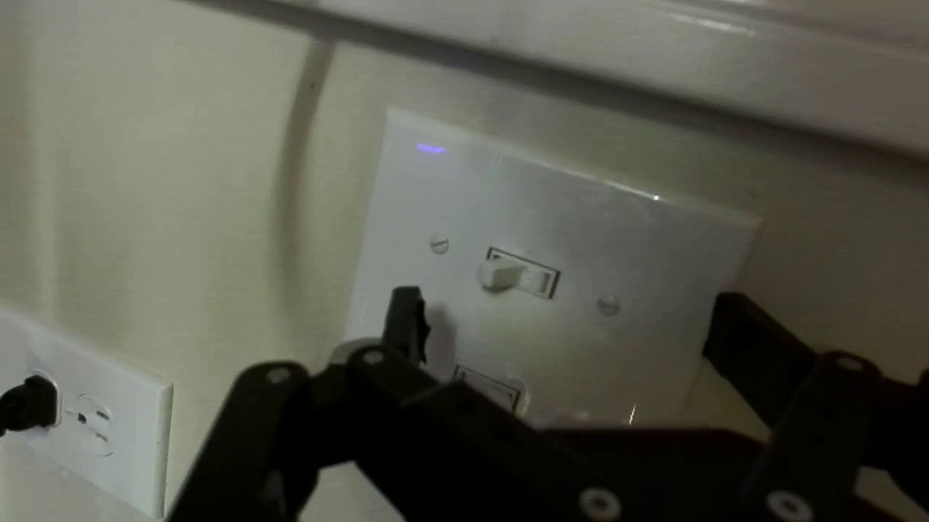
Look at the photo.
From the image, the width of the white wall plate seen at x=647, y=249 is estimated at 2.9 in.
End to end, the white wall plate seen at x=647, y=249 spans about 4.7 in.
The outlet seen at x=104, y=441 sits 10.7 in from the camera.
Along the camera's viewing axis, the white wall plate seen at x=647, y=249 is 6.4 in out.
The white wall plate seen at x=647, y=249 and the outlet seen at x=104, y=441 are 11.0 in apart.
